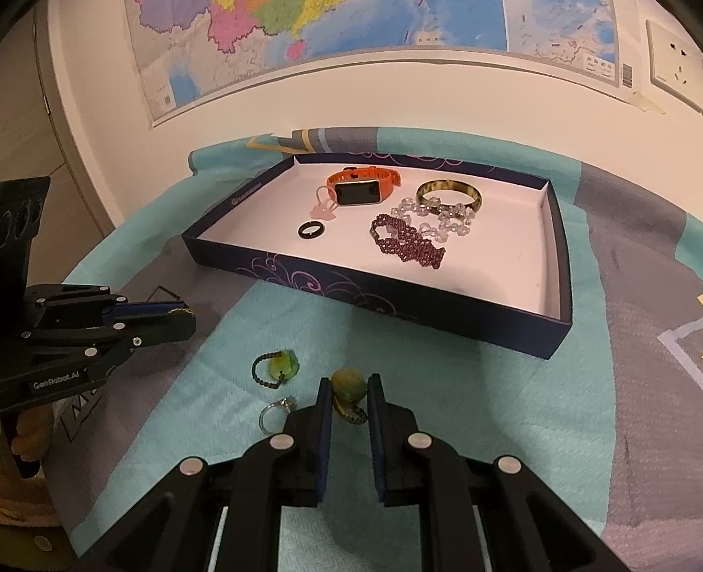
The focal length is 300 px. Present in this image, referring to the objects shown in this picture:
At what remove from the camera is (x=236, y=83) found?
15.22 inches

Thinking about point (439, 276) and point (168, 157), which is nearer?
point (439, 276)

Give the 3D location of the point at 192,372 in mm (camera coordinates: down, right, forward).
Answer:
(53, -101, 159)

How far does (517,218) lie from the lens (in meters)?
0.227

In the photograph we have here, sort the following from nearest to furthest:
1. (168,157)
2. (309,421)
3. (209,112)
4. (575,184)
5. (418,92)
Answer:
(309,421), (575,184), (418,92), (209,112), (168,157)

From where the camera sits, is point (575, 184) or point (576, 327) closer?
point (576, 327)

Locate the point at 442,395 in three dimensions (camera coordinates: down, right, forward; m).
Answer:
(0.052, 0.044, 0.129)

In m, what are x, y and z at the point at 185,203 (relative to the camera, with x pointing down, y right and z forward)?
(-0.130, -0.248, 0.379)

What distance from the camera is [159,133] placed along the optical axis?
1.826 ft

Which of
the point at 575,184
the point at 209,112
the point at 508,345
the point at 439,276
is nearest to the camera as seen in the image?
the point at 508,345

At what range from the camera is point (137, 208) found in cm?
89.9

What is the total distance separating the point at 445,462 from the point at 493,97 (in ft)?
1.157

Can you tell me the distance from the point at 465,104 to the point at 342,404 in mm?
339

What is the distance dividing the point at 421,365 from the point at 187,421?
5.28 inches

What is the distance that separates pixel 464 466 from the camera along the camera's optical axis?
67 millimetres

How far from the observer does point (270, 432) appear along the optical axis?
0.414ft

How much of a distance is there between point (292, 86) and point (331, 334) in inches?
15.27

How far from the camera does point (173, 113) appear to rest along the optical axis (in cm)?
49.1

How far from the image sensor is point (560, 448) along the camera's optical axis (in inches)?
3.75

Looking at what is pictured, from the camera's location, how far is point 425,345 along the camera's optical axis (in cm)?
15.2

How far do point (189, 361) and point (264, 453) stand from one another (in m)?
0.129

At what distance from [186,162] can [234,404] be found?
2.176 feet

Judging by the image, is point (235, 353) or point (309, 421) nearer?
point (309, 421)
